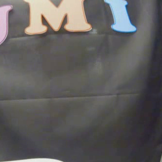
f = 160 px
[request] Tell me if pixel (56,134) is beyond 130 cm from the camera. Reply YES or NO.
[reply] NO
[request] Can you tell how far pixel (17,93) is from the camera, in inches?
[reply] The z-distance from the camera to pixel (17,93) is 33.2 in.
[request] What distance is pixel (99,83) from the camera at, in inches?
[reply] The distance between the lens and pixel (99,83) is 36.8 in.
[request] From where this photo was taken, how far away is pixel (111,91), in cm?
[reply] The depth of pixel (111,91) is 93.2 cm.
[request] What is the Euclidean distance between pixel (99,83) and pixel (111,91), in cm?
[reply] The distance separating pixel (99,83) and pixel (111,91) is roughly 9.5 cm.
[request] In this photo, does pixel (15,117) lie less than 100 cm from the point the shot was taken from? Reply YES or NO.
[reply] YES
